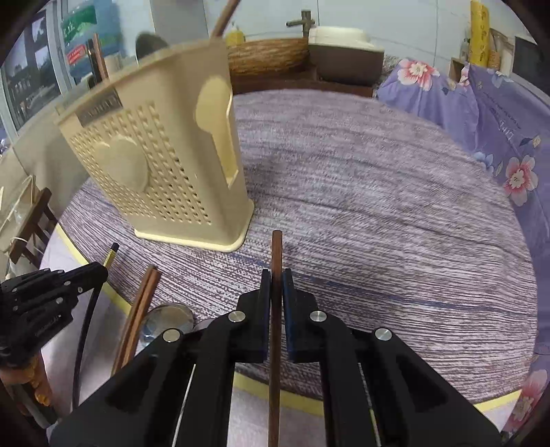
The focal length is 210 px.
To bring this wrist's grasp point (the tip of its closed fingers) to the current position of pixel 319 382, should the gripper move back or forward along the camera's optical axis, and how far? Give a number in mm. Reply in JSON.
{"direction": "back", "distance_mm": 23}

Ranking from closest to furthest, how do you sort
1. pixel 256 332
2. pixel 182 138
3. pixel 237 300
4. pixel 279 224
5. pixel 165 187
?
pixel 256 332 → pixel 182 138 → pixel 165 187 → pixel 237 300 → pixel 279 224

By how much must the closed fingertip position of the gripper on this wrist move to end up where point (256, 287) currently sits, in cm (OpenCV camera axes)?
(-1.5, 1.4, 2.7)

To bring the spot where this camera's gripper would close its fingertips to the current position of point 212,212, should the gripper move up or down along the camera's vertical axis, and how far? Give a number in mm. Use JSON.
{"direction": "up", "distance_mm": 43}

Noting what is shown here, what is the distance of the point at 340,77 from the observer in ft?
1.632

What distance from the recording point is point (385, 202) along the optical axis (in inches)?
7.71

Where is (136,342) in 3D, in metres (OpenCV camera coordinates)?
(-0.115, 0.099, 0.125)

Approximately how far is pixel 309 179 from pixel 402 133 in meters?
0.206

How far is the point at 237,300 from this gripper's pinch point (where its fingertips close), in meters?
0.043

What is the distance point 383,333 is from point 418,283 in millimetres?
110

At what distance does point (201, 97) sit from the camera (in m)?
0.090

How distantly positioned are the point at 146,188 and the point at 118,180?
2.7 centimetres

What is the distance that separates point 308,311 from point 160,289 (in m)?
0.141

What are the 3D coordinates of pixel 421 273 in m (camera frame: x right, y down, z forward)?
(0.122, 0.043, 0.142)

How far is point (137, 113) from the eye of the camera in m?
0.080

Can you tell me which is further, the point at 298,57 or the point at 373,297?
the point at 298,57

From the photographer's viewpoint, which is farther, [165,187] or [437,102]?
[437,102]

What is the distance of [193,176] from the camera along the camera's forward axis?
11.4 cm

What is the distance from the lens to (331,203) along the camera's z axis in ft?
0.661

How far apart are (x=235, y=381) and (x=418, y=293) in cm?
15.0

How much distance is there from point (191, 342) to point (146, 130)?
10.3cm

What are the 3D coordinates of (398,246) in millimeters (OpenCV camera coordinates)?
(108, 21, 162)

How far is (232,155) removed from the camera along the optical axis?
0.146 meters

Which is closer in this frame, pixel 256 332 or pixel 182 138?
pixel 256 332

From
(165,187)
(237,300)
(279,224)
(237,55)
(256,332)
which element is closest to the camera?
(256,332)

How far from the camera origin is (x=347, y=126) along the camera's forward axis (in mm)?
301

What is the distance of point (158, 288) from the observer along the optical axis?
15.9 cm
